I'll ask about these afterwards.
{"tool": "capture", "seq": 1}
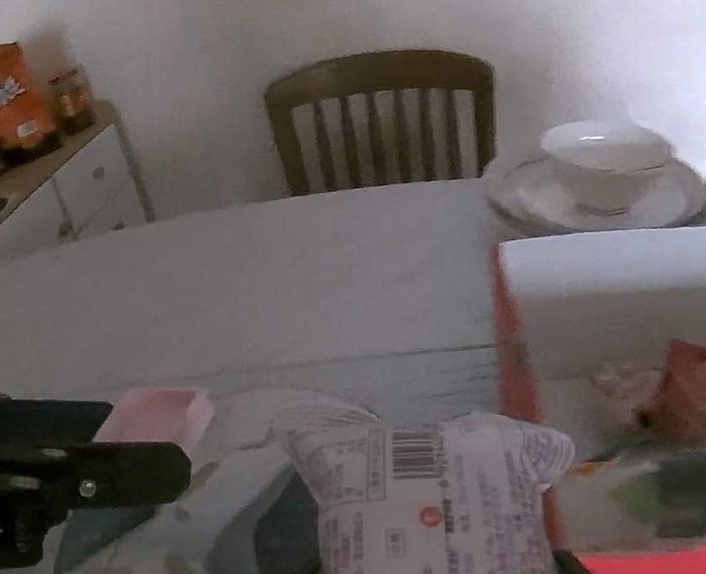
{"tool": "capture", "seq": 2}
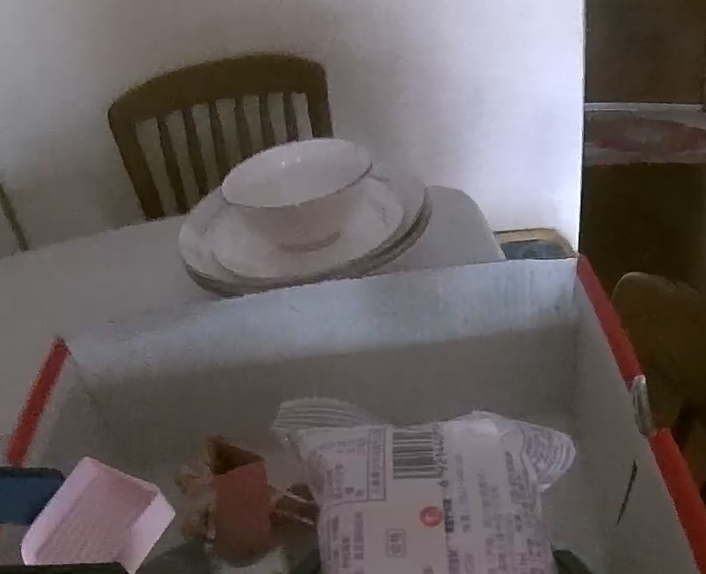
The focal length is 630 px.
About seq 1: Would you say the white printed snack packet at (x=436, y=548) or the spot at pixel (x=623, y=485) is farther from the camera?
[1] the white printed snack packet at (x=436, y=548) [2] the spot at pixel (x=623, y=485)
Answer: 2
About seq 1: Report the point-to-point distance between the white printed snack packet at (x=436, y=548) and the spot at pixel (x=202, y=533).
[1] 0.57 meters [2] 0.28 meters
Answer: 2
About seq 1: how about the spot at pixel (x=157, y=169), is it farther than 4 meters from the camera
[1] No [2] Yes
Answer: 1
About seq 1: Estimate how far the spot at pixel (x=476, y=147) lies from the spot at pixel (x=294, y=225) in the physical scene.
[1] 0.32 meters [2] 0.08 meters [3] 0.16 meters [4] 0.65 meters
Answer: 4
